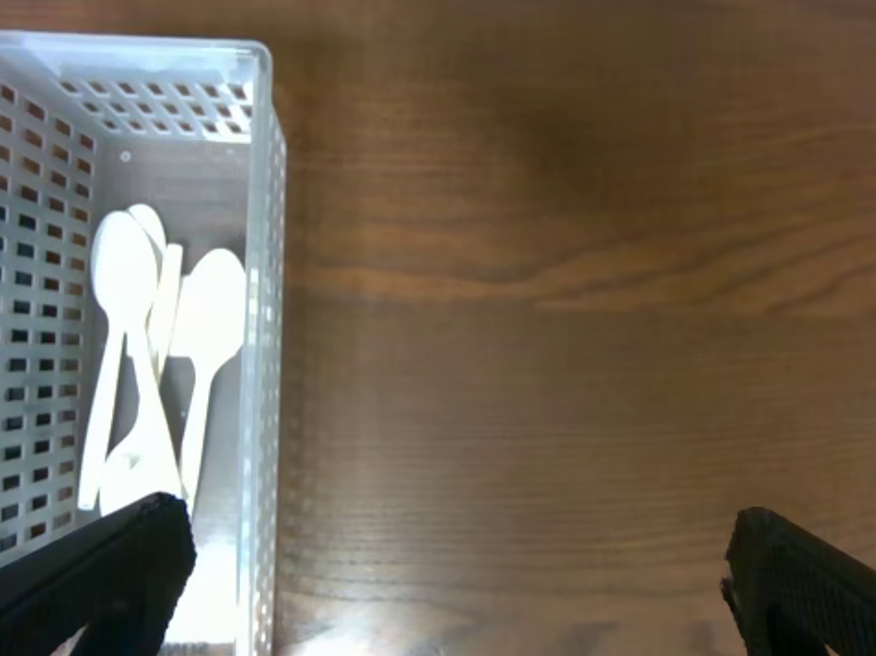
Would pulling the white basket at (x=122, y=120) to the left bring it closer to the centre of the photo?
no
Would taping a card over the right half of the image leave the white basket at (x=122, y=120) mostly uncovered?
yes
